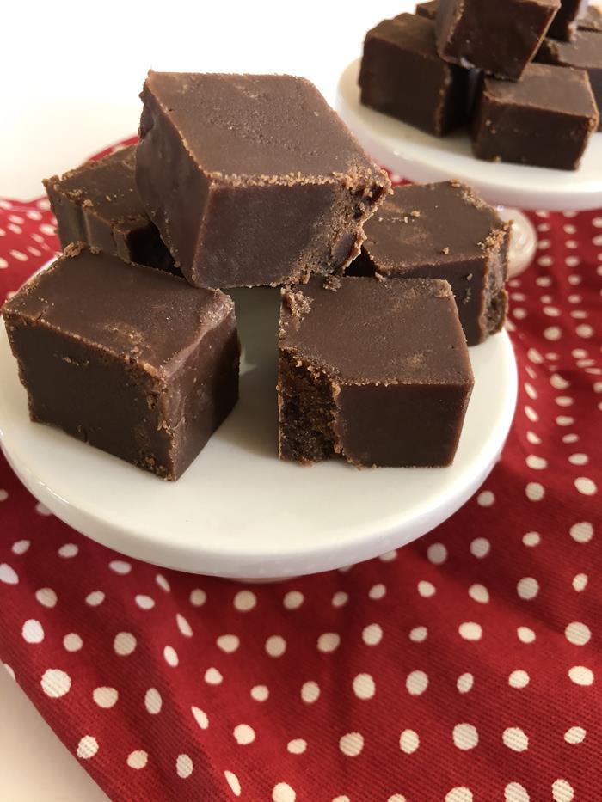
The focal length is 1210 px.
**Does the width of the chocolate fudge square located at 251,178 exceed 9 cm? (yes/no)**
no

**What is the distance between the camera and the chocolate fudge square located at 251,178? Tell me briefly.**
The camera is separated from the chocolate fudge square located at 251,178 by 20.3 cm.

